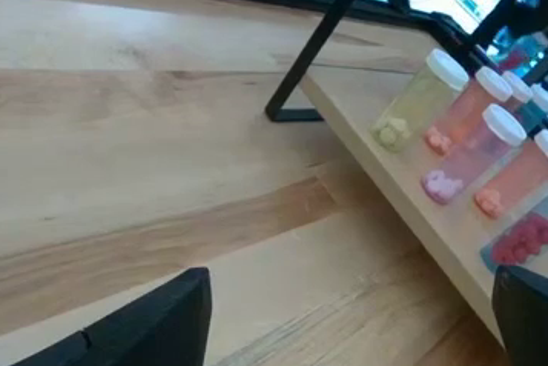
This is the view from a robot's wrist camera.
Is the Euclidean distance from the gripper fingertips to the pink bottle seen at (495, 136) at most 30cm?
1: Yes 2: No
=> 1: Yes
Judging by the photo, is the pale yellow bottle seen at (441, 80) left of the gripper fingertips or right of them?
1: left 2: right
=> 2: right
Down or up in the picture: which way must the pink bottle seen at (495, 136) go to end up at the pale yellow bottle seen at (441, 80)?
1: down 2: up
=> 2: up
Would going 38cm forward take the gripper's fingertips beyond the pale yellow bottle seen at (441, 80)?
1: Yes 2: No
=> 1: Yes
